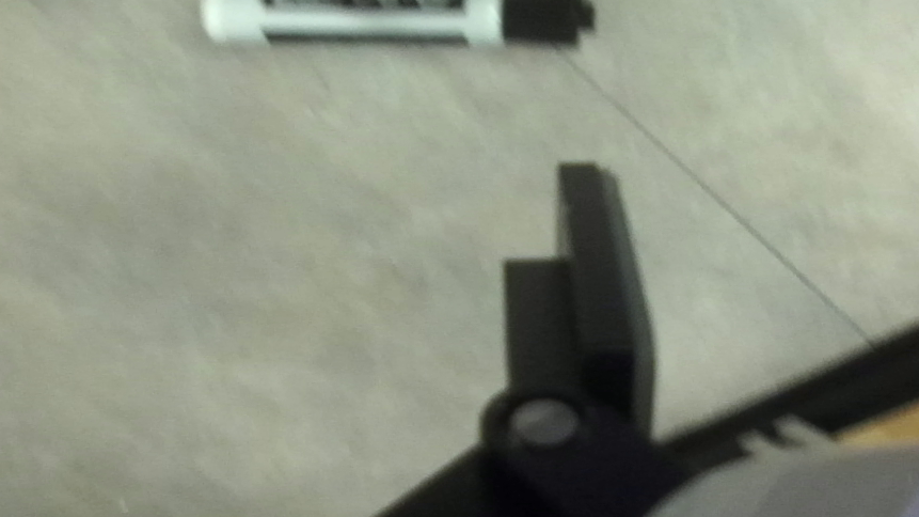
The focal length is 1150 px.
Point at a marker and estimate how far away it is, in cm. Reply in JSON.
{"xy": [397, 15], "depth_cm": 34.9}
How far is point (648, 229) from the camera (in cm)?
42.2
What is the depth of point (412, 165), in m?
0.415
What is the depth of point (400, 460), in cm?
55.0
